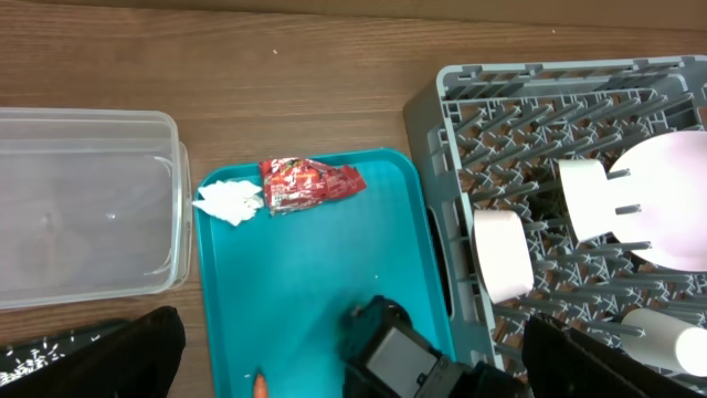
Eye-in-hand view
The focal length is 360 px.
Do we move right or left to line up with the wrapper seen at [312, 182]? left
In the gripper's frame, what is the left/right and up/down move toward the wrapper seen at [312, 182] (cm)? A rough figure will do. 6 cm to the left, 12 cm down
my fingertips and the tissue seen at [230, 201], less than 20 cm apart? nope
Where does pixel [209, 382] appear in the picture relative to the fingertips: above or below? below
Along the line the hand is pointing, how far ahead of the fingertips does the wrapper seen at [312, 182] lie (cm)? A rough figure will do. 37 cm
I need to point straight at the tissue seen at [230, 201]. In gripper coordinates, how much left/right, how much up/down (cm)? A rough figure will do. 16 cm to the left, 13 cm down
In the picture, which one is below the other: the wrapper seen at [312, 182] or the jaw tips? the jaw tips
